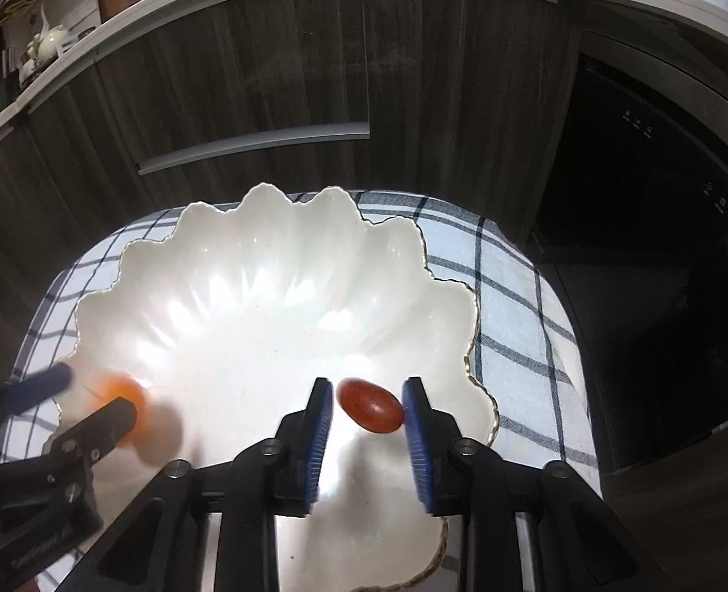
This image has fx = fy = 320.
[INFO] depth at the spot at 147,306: 21.6 cm.
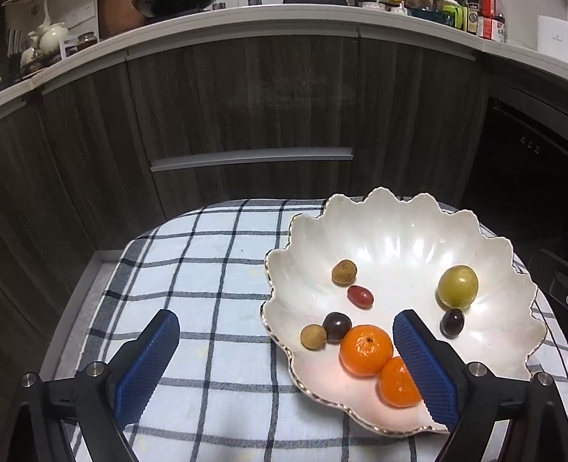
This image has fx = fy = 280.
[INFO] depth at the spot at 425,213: 31.7 cm.
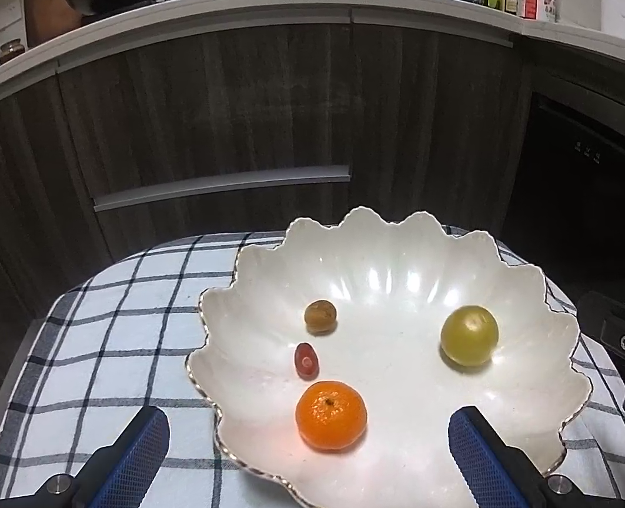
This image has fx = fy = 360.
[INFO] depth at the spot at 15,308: 79.8 cm.
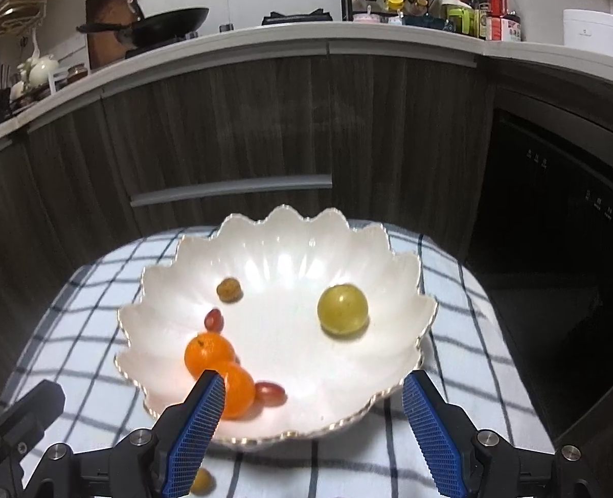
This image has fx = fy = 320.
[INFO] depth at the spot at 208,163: 77.5 cm.
